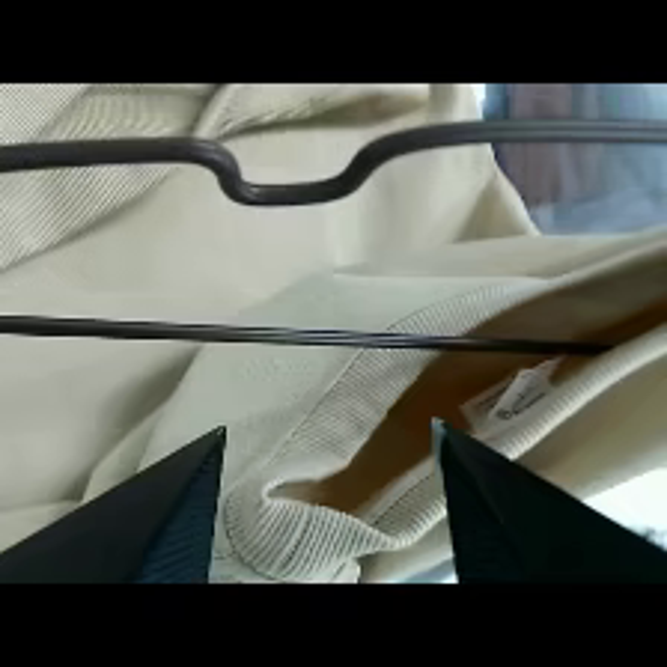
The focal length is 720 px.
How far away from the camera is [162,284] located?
12.17 inches

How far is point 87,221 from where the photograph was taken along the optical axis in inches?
11.35

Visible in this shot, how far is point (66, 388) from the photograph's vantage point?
0.283 m

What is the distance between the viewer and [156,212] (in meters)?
0.307

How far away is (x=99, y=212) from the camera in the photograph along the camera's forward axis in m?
0.290

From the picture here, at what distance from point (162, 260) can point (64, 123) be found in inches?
2.62

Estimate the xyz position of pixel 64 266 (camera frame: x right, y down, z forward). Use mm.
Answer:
(-98, -31, 284)

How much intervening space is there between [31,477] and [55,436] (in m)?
0.018

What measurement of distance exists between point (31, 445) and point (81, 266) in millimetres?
73

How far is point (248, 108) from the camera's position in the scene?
13.19 inches

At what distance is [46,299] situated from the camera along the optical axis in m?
0.279

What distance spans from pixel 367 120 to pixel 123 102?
0.455 ft

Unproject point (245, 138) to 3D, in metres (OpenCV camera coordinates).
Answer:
(-0.031, -0.097, 0.337)

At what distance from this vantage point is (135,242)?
11.88 inches

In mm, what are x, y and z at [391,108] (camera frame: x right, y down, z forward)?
(44, -130, 394)

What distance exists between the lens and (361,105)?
0.381 m

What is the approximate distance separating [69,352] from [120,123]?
9.9cm

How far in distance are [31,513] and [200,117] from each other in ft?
0.599
